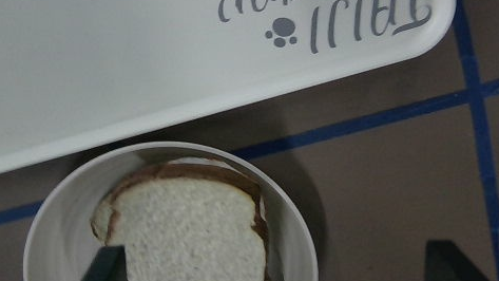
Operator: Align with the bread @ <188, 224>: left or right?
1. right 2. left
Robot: 2
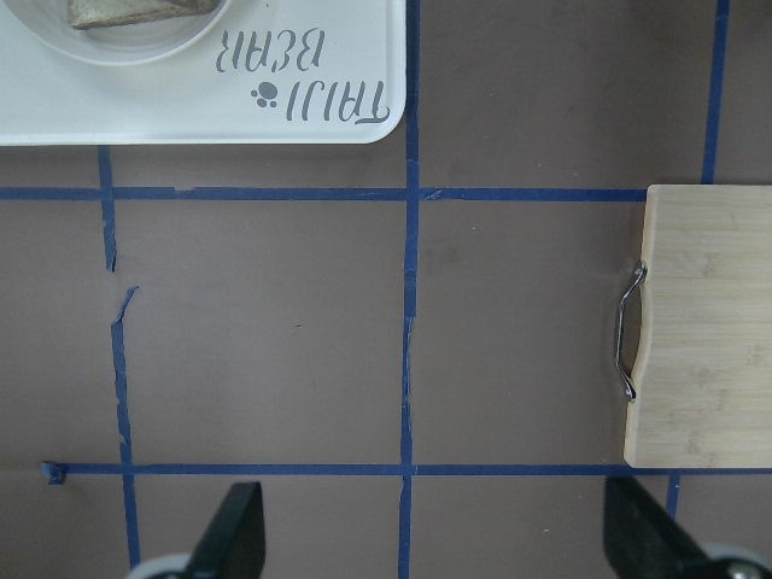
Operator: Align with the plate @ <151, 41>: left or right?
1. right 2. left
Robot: 2
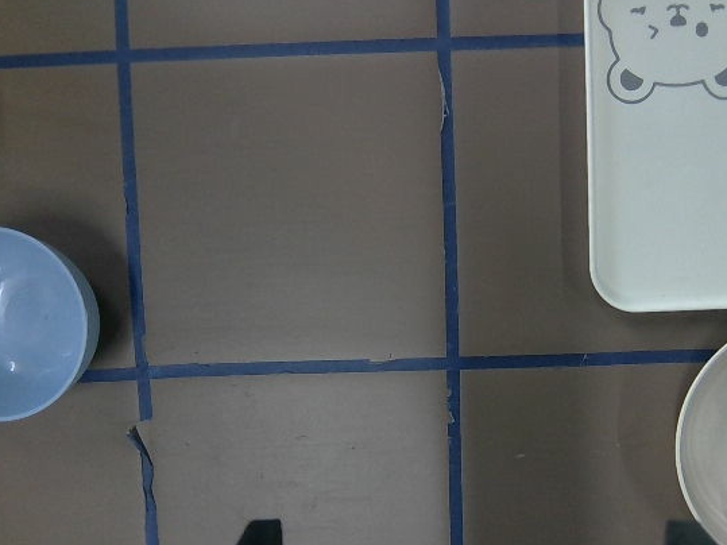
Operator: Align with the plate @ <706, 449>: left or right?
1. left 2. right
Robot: 2
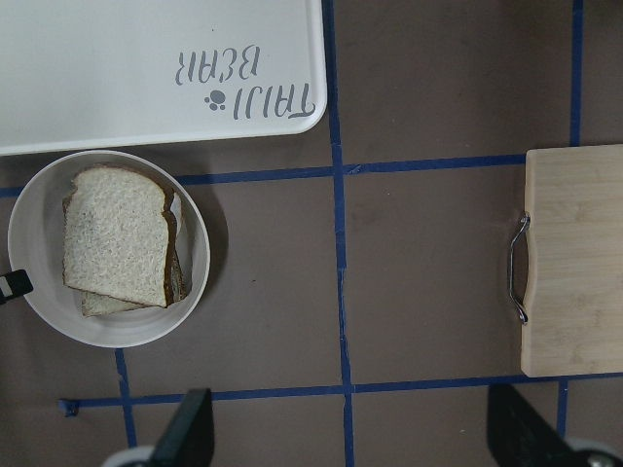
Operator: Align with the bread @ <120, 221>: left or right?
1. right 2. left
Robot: 2
